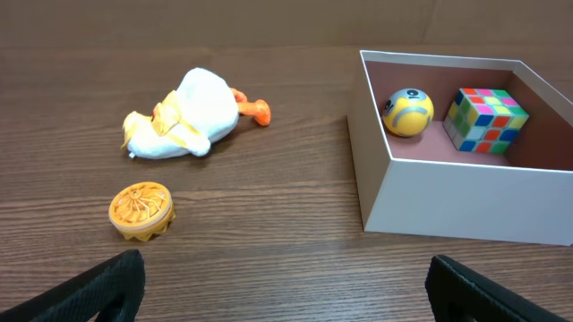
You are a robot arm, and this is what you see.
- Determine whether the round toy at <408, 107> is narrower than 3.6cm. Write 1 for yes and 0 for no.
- 0
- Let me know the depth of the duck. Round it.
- 30cm.
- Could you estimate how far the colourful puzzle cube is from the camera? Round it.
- 32cm.
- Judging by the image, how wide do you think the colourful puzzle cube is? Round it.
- 8cm.
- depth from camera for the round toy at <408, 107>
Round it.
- 33cm.
